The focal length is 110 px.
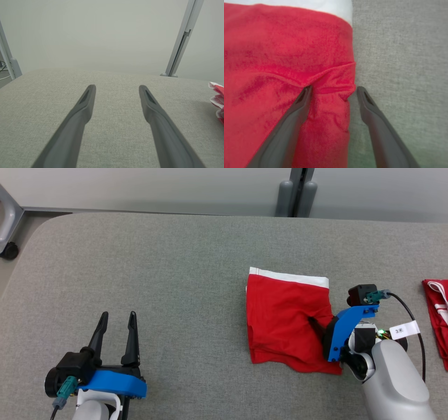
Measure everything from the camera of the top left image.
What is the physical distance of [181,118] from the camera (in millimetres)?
222

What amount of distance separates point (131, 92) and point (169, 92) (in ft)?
0.351

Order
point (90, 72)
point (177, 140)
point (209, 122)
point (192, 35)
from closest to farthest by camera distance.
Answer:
point (177, 140), point (209, 122), point (90, 72), point (192, 35)

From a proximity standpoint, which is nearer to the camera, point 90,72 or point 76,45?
point 90,72

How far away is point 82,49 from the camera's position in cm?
67.1

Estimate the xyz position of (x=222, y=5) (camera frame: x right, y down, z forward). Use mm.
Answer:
(520, -370, 462)

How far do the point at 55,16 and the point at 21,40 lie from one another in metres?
0.277

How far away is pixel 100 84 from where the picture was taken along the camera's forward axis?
1.061ft

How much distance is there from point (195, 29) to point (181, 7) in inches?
5.27

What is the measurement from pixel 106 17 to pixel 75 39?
0.216m

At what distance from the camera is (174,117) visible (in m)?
0.221

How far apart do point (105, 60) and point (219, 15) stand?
2.078 ft

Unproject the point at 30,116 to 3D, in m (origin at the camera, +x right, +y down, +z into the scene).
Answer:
(-0.152, 0.061, 0.220)

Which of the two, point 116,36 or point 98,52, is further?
point 98,52

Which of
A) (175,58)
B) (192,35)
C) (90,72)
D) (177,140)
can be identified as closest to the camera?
(177,140)

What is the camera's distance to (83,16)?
0.575 meters

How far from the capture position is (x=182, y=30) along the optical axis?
0.548 meters

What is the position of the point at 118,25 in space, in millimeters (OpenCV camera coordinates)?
(32, -301, 579)

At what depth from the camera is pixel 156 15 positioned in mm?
528

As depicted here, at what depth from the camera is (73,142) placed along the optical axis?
0.211 ft

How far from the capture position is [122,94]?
0.282 metres

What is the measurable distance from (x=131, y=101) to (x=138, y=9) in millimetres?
487

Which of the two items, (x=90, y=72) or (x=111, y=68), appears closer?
(x=90, y=72)
